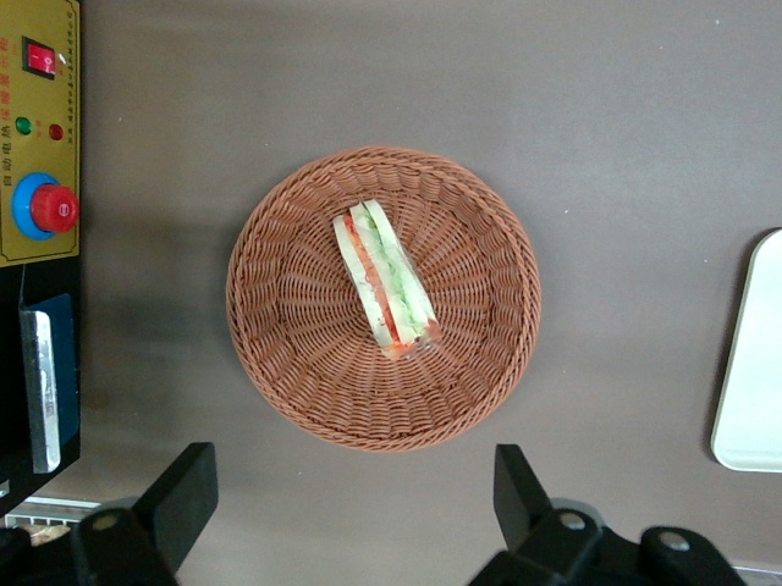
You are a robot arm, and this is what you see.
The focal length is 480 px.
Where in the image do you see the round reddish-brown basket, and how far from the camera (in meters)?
(x=281, y=353), 0.488 meters

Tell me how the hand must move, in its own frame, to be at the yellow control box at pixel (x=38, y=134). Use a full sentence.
Getting the fingertips onto the yellow control box at pixel (x=38, y=134) requires moving 0.290 meters to the left, 0.151 meters up and 0.268 meters forward.

